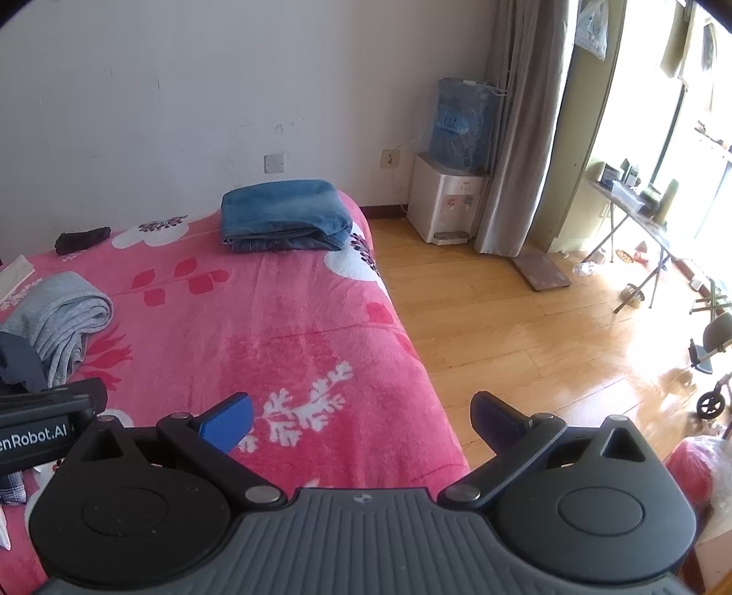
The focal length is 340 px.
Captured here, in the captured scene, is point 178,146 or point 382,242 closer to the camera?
point 178,146

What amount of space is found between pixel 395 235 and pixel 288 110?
0.723 metres

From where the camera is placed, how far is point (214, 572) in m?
0.037

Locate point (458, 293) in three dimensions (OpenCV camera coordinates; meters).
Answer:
(0.370, -0.091, 1.298)

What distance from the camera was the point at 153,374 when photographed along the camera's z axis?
0.400m

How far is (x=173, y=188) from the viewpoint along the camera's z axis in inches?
48.57

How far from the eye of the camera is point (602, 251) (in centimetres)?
148.5

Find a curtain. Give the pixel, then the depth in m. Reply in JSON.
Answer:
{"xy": [521, 137], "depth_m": 1.079}

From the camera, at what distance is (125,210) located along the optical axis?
121.3 centimetres

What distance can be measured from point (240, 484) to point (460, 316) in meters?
1.218

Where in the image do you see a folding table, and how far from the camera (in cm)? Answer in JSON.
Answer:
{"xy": [631, 206], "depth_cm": 106.5}

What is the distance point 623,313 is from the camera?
130.0 cm

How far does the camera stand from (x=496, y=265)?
4.722 feet

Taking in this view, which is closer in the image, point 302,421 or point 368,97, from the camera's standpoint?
point 302,421

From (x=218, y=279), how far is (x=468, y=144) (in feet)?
3.647

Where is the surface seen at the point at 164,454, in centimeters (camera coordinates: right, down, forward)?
(-5.2, 3.6, 7.4)

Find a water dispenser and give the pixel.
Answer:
[450, 202]

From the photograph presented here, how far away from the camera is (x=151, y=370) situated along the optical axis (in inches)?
15.92

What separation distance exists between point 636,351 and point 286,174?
5.637 feet

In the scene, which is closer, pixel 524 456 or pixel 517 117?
pixel 524 456
